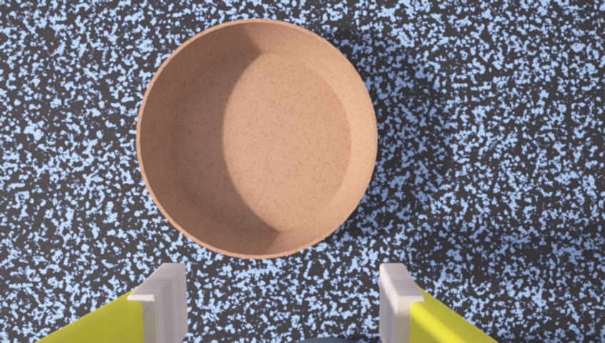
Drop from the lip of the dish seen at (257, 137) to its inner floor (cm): 2.3
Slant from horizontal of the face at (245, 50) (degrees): 67
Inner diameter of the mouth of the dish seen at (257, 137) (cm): 9.7
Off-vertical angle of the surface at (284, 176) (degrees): 90
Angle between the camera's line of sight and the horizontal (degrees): 87
